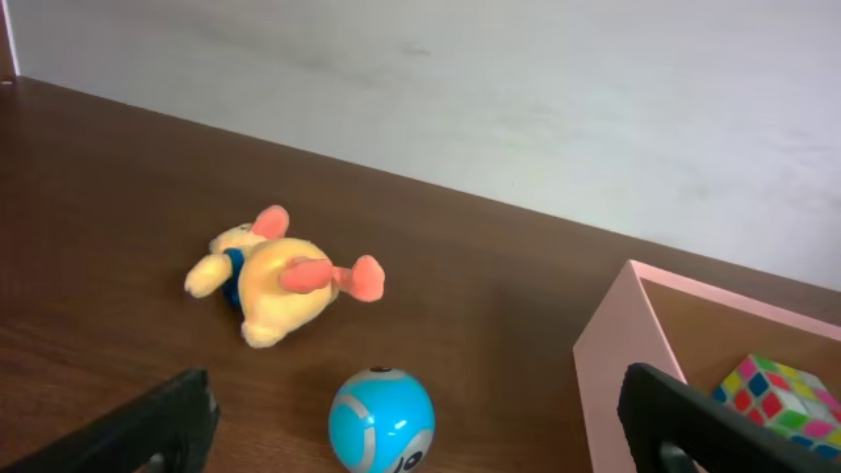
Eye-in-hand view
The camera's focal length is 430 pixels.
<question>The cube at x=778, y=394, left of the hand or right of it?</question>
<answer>right</answer>
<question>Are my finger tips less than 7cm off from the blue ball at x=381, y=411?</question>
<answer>no</answer>
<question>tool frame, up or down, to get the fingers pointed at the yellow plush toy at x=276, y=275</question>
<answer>down</answer>
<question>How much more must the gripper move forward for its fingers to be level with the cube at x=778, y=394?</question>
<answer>15.7cm</answer>
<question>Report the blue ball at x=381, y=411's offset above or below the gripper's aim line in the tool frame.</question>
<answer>10.2cm down</answer>
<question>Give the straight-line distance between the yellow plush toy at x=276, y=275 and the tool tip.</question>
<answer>20.4cm</answer>
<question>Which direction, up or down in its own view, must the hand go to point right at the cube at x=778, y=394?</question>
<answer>down</answer>
